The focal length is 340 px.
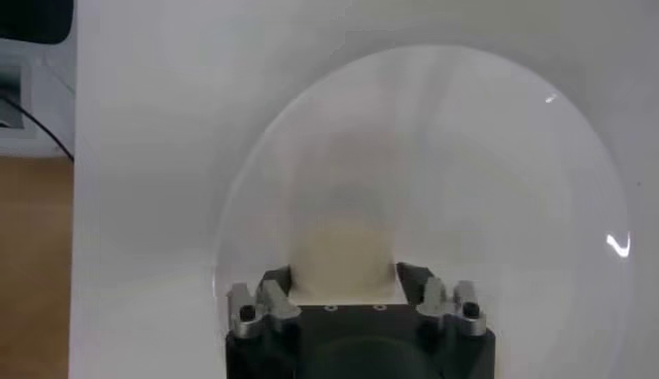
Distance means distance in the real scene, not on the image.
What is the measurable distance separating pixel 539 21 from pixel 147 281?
1.151 feet

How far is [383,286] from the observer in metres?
0.263

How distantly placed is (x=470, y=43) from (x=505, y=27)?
0.033m

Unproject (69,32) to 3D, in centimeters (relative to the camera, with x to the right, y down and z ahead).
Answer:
(-52.1, -32.4, 66.6)

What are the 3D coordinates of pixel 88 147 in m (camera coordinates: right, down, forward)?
(-0.157, -0.031, 0.216)

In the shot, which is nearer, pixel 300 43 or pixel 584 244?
pixel 300 43

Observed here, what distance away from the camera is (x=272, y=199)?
8.74 inches

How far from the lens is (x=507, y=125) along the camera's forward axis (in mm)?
255

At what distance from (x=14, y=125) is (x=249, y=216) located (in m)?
0.771

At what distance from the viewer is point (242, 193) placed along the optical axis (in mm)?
213

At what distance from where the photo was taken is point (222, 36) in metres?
0.227

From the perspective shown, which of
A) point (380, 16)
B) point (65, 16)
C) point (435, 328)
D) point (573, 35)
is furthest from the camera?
point (65, 16)

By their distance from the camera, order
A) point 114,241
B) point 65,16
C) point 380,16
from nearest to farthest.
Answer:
1. point 114,241
2. point 380,16
3. point 65,16

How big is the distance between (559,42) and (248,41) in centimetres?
24.4

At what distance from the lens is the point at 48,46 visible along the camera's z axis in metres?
0.665

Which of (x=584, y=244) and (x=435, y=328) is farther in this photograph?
(x=584, y=244)

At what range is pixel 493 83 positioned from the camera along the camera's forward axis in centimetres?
24.3

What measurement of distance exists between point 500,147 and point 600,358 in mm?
195

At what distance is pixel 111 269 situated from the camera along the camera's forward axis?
22.1cm

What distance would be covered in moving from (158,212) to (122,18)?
0.418ft

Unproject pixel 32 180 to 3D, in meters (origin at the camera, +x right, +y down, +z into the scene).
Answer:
(-0.770, -0.039, 0.862)

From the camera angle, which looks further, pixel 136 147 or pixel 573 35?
pixel 573 35

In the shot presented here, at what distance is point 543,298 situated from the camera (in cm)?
27.2
